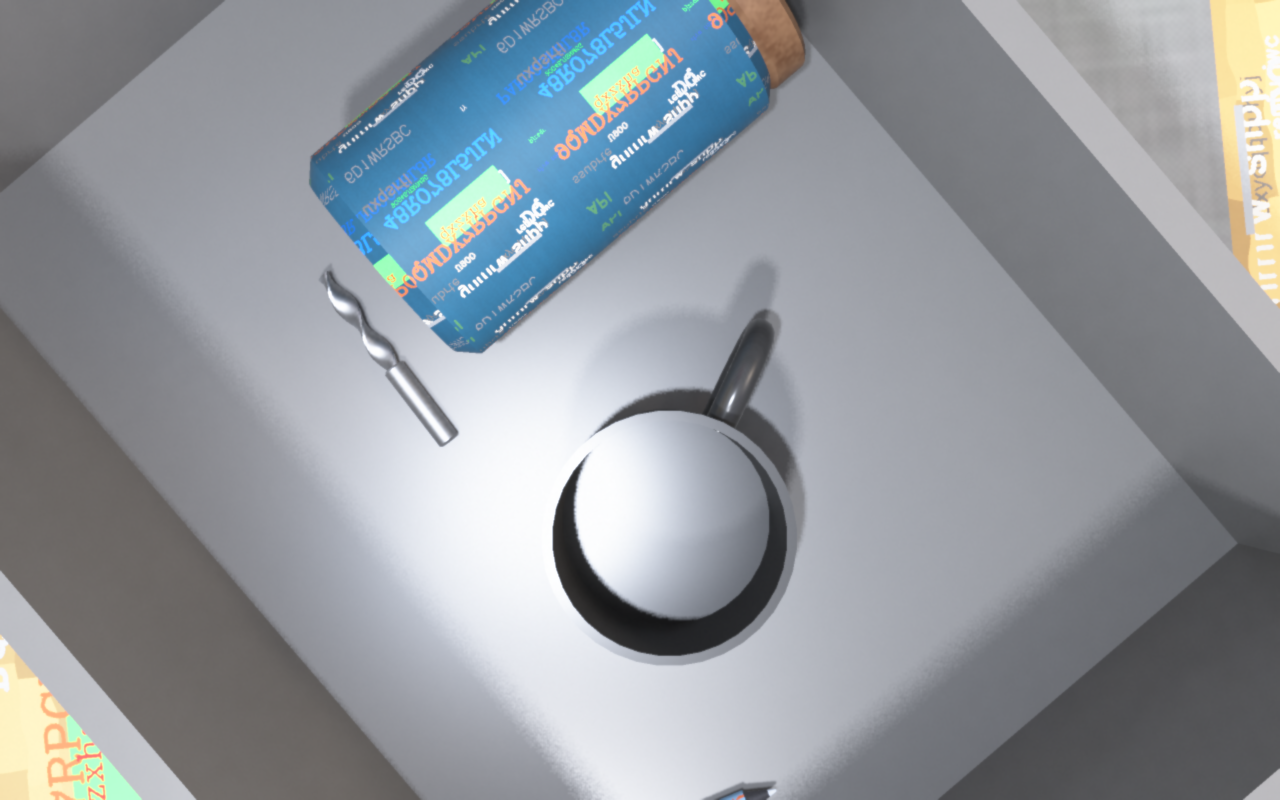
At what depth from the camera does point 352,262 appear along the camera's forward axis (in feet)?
1.925

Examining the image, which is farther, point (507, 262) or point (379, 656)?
point (379, 656)

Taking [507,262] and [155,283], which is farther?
[155,283]

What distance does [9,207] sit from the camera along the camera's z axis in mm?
587

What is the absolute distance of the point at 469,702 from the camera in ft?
1.926

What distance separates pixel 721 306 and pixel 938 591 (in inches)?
4.99

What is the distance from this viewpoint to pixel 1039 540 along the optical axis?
58.7cm

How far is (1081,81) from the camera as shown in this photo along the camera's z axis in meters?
0.420

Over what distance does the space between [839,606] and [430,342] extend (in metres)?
0.172

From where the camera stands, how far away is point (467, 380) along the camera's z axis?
58.7 centimetres

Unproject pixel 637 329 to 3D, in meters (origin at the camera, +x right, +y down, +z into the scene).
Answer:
(-0.001, -0.025, 0.587)

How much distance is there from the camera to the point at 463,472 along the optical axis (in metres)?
0.587

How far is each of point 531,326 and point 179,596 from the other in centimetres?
15.2

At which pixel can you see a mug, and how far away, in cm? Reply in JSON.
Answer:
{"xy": [674, 526], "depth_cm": 58.3}

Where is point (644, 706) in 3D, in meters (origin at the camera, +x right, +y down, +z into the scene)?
(0.002, 0.109, 0.587)

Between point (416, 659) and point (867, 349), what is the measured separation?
194 mm

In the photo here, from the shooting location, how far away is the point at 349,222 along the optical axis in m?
0.498
